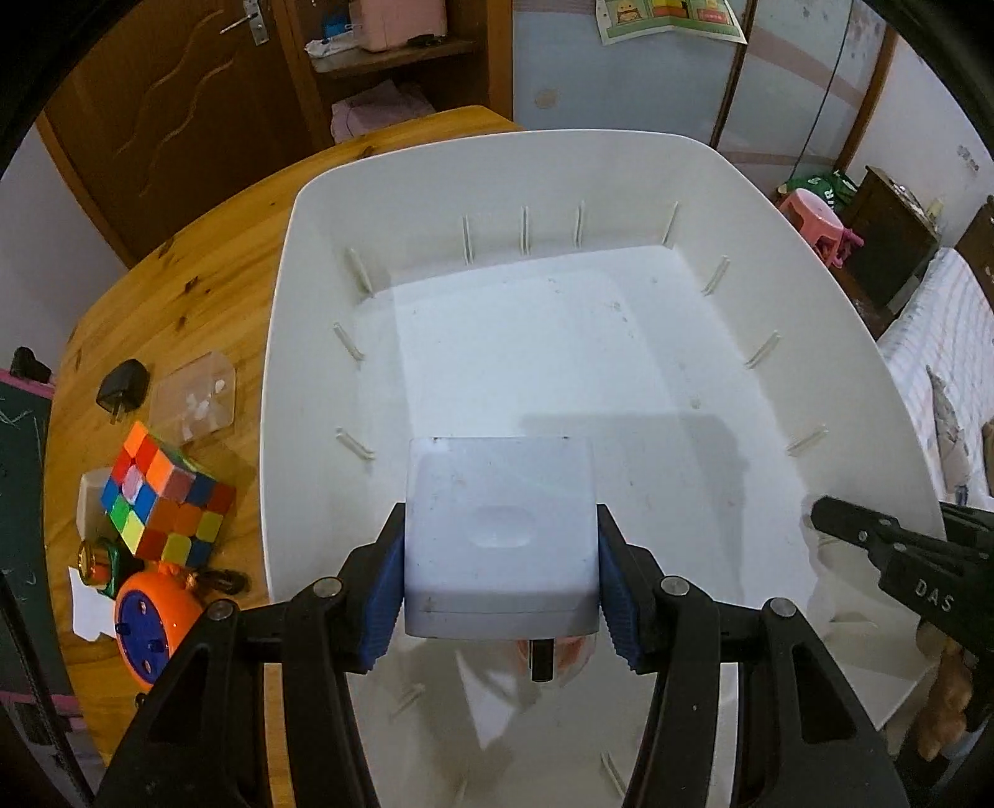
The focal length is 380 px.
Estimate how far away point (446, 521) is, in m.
0.10
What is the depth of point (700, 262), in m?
0.22
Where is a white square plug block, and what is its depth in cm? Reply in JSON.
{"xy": [497, 496], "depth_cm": 9.9}
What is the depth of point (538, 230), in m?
0.23
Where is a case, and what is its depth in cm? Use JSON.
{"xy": [573, 659], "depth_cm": 13.3}
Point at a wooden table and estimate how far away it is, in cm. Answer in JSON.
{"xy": [187, 278], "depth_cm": 26.6}
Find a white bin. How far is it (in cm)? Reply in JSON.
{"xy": [291, 324], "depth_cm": 13.0}
